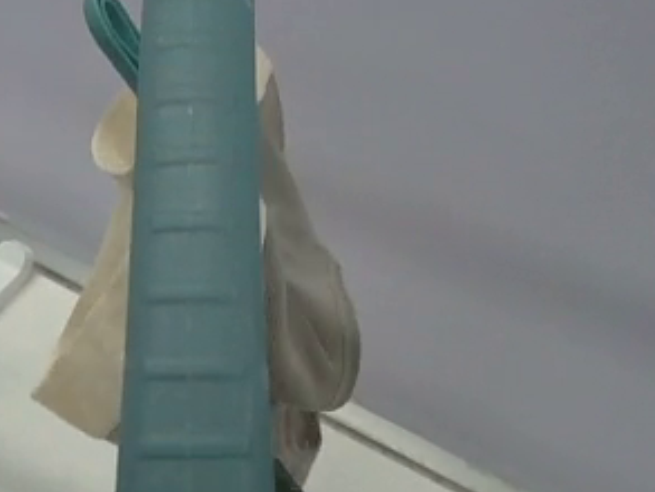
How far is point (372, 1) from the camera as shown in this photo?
0.460 m

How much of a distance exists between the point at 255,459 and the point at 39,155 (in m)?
0.633

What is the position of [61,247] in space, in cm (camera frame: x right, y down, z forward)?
(-22.3, 0.1, 72.3)

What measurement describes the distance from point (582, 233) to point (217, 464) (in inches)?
17.26

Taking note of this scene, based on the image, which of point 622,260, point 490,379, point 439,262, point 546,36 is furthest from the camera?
point 490,379

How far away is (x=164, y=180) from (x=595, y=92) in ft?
1.256

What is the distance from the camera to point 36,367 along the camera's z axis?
64.4 cm

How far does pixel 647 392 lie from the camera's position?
1.761ft

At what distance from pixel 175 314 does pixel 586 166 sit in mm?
411

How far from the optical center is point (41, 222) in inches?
28.45

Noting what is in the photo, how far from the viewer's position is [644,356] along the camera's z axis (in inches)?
20.52

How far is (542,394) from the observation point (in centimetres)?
57.7

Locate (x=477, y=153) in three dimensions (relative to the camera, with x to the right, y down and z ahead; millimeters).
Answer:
(77, -48, 488)

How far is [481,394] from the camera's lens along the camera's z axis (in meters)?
0.604

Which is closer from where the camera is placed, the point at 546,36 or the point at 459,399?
the point at 546,36

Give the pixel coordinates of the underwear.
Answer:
[307, 311]

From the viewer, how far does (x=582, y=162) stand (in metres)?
0.464

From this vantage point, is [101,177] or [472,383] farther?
[101,177]
